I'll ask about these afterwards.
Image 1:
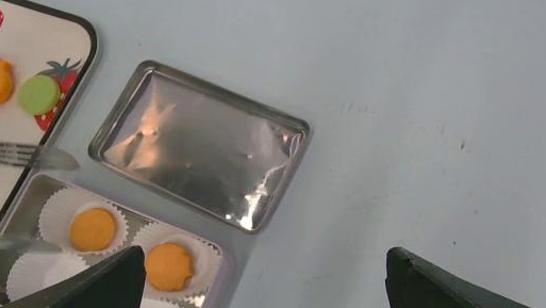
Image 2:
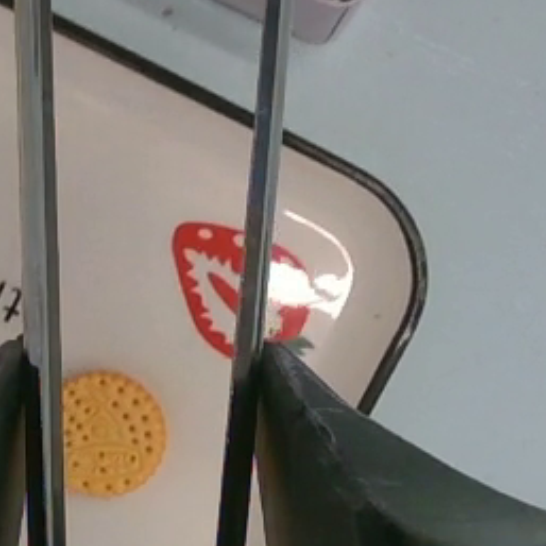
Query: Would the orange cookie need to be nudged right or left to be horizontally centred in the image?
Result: right
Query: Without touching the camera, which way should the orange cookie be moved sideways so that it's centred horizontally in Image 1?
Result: right
